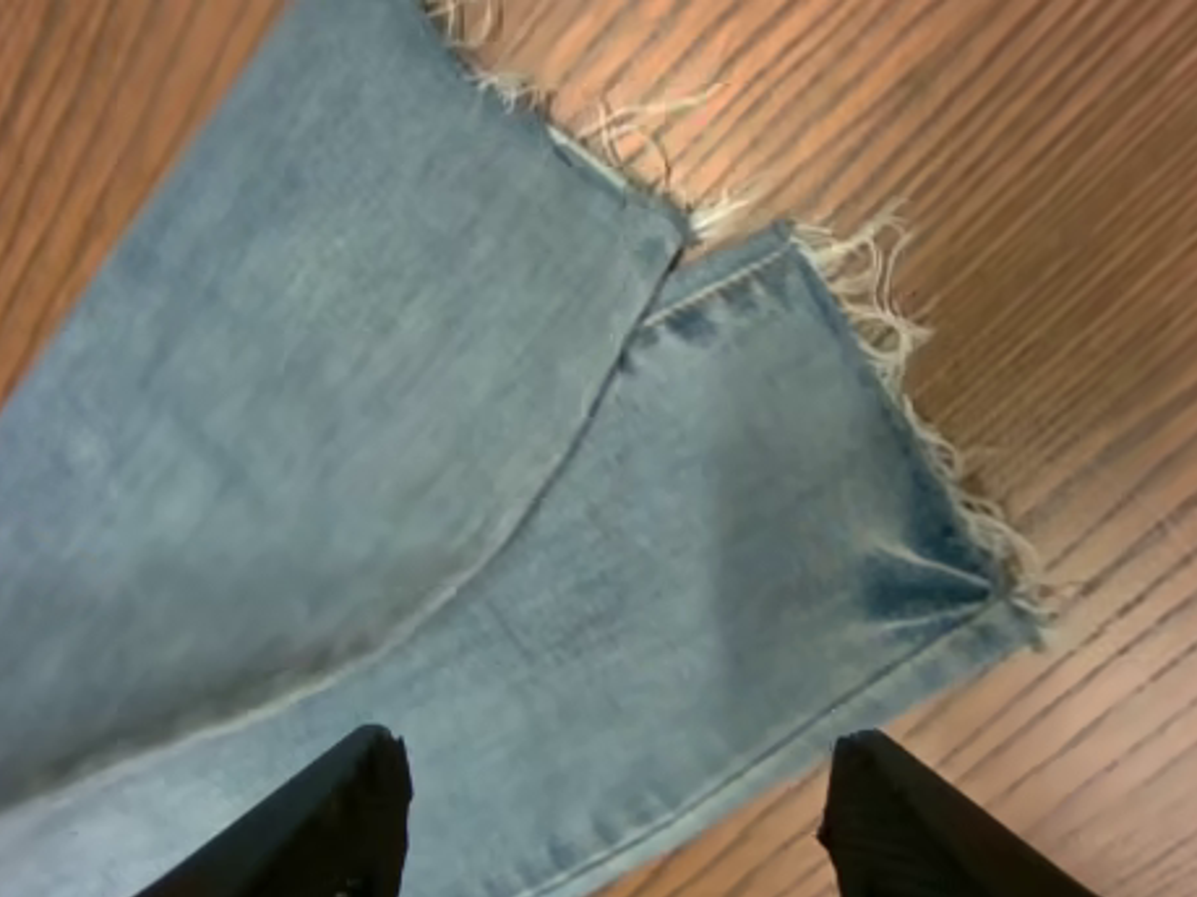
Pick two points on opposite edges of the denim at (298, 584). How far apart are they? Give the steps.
Actual span ≈ 25.2 cm
Edge pixels: (21, 386), (666, 847)
Span in pixels = sqrt((666 - 21)^2 + (847 - 386)^2) = 793 px
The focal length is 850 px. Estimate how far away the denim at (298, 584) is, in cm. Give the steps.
Distance from the camera = focal length * actual span / span in pixels = 850 * 25.2 / 793 = 27.0 cm
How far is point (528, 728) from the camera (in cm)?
26.2
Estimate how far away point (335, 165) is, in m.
0.231
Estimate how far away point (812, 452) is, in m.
0.223
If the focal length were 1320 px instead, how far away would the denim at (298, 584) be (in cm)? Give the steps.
Distance from the camera = focal length * actual span / span in pixels = 1320 * 25.2 / 793 = 41.9 cm
